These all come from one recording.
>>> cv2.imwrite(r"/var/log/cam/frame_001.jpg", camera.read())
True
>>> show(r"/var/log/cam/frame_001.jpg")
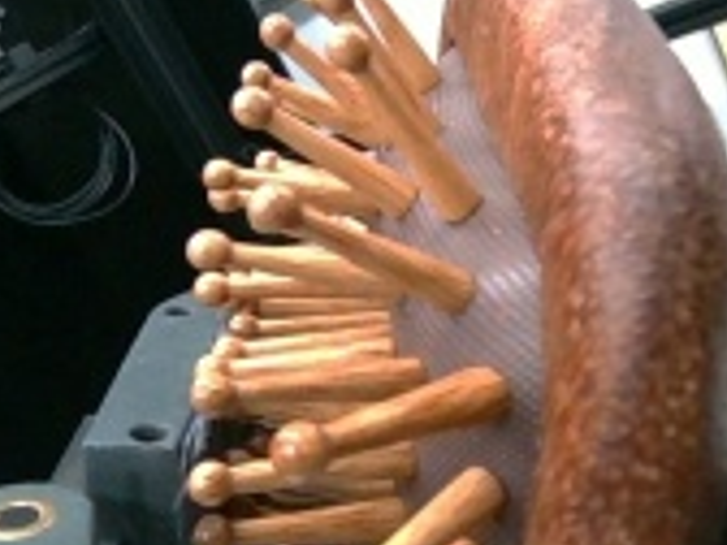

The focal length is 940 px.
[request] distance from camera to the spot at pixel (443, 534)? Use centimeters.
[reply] Approximately 8.0 cm.
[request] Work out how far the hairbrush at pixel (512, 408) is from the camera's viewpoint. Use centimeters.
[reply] Depth: 8.0 cm.
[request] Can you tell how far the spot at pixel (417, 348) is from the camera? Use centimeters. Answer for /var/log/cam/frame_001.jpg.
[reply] Its depth is about 9.2 cm.
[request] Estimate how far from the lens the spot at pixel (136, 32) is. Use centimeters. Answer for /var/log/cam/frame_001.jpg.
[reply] Approximately 149.6 cm.
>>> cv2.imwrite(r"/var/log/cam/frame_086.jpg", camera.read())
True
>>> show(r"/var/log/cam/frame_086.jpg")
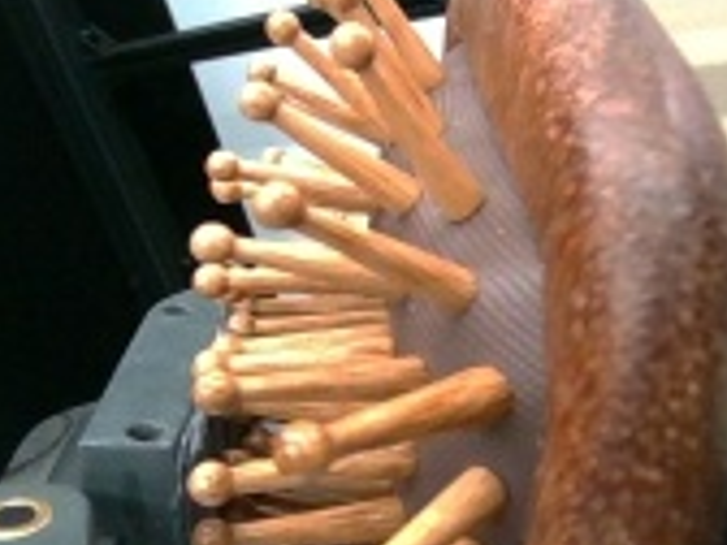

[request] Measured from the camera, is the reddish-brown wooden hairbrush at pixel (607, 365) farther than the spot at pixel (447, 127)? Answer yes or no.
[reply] No.
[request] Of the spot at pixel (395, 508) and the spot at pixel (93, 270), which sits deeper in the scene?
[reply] My answer is the spot at pixel (93, 270).
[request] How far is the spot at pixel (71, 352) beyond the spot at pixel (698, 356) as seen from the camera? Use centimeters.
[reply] Close to 148.6 cm.
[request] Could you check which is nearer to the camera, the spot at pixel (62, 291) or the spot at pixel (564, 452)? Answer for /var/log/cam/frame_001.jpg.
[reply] Looks like the spot at pixel (564, 452).
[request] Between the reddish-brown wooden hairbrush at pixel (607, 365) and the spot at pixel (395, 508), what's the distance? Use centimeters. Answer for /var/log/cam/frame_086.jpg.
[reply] Roughly 3.1 cm.
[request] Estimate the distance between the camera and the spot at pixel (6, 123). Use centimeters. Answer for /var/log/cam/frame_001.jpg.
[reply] About 148.3 cm from the camera.
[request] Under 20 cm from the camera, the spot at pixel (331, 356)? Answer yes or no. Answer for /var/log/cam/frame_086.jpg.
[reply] Yes.
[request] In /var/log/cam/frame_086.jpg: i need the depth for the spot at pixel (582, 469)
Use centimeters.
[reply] I'd estimate 6.6 cm.
